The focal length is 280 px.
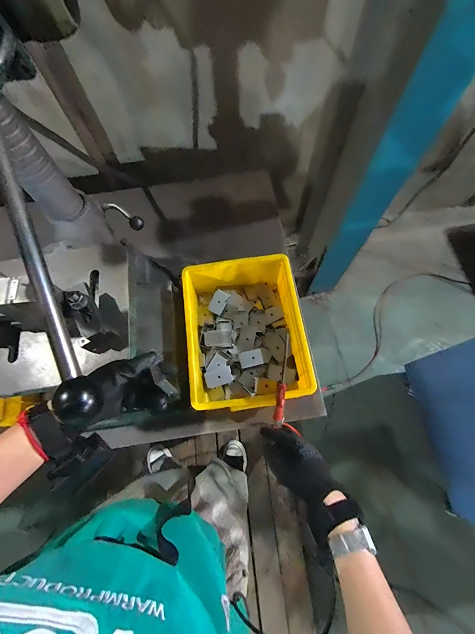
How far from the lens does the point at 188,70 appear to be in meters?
0.93

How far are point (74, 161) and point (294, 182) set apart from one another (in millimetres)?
955

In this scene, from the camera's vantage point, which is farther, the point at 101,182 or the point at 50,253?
the point at 101,182

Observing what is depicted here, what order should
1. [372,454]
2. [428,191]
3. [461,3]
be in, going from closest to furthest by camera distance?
1. [461,3]
2. [372,454]
3. [428,191]

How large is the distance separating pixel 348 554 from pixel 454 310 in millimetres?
1466

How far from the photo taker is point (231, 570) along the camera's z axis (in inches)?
17.10

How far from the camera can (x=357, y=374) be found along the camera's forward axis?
1.39m

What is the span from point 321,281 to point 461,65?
85.6 centimetres

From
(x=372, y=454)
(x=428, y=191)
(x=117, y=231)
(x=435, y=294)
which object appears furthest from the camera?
(x=428, y=191)

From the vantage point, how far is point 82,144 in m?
1.01

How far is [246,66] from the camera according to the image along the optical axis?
94.2 cm

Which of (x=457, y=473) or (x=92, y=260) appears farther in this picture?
(x=457, y=473)

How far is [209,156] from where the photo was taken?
120.6 centimetres

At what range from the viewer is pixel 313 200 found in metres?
1.35

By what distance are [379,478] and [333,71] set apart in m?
1.64

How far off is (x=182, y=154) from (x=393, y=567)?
1.95 metres

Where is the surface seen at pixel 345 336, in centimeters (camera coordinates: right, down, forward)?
(55.9, 10.1, 144.6)

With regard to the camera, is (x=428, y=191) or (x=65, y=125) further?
(x=428, y=191)

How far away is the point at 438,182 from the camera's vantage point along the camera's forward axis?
5.305 feet

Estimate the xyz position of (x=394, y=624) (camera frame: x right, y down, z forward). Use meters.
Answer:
(0.155, 0.304, 0.276)

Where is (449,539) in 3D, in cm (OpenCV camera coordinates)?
(82.2, 86.3, 108.2)

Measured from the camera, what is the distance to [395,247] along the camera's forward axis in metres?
1.62

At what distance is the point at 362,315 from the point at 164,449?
1132 mm
